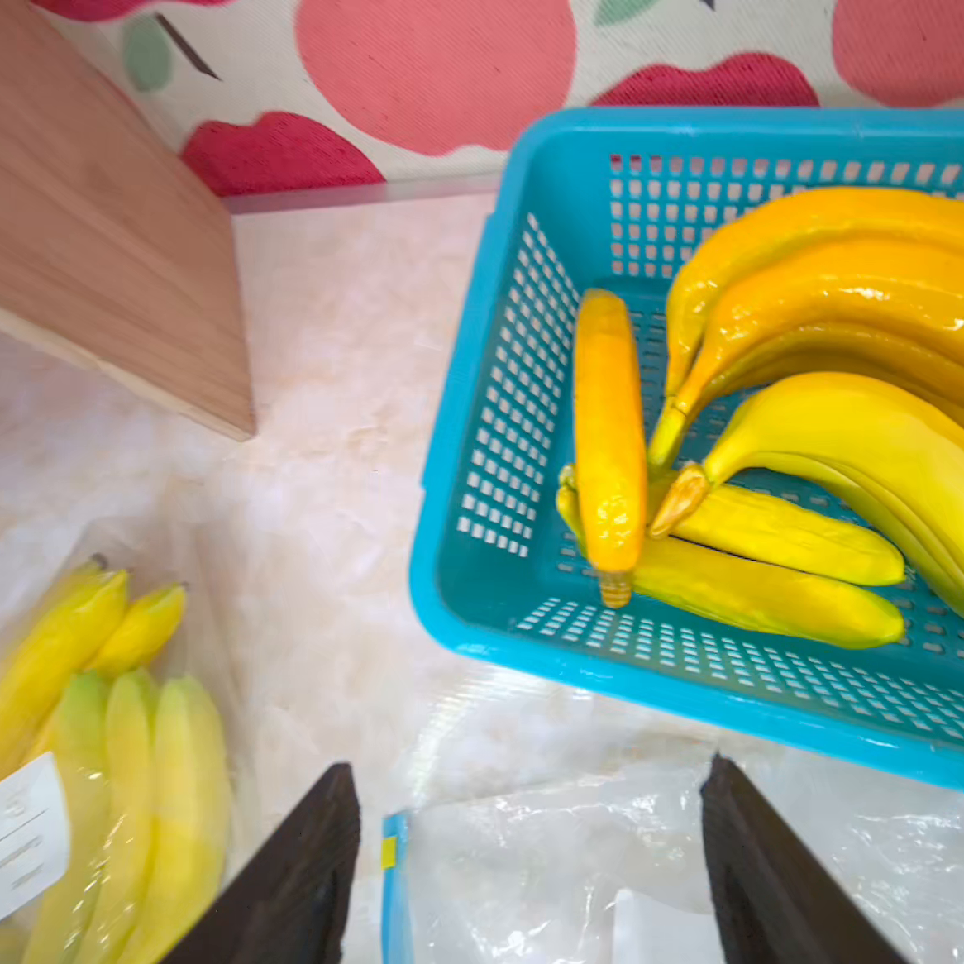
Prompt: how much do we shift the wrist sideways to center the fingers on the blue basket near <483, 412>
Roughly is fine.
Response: 2 cm left

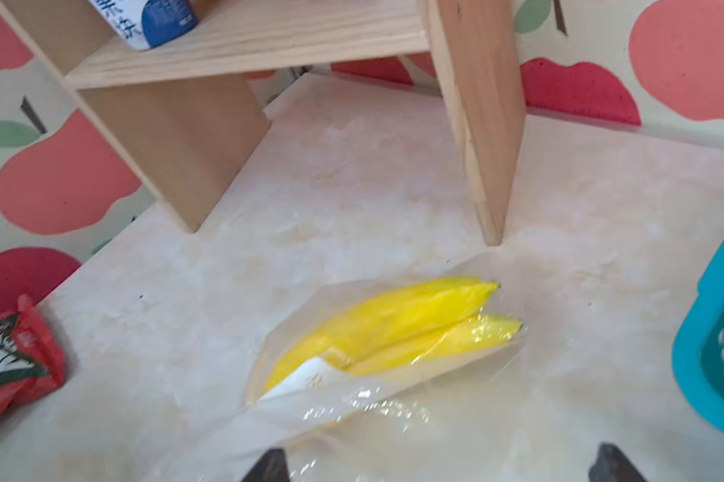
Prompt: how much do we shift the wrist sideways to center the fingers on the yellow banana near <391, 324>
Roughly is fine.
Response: 3 cm left

